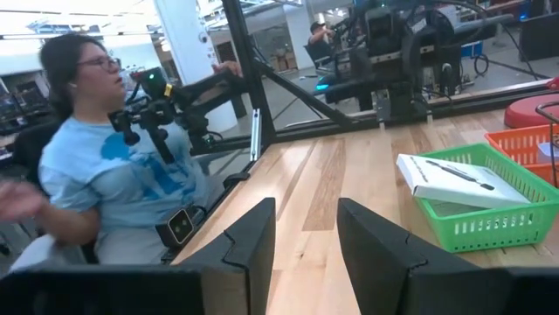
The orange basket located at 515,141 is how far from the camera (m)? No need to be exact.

0.40 m.

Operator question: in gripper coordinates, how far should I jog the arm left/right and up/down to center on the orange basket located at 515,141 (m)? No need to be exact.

Right: 0.32 m and down: 0.06 m.

